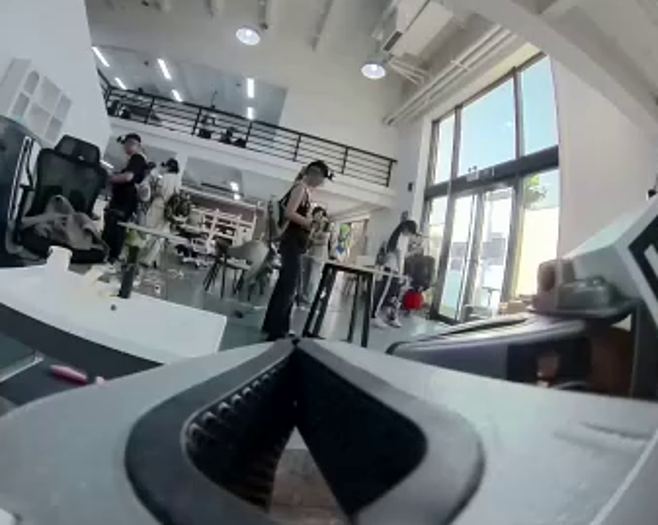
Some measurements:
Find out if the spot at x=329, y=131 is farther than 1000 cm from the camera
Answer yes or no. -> no
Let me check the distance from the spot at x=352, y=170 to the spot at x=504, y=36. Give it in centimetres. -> roughly 439.8 cm
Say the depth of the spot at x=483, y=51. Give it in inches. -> Maybe 156.9 in.
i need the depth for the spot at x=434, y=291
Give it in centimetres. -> It's about 557.2 cm away.
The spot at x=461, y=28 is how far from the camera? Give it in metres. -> I'd estimate 4.398 m.
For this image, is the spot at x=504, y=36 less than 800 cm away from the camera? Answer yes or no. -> yes
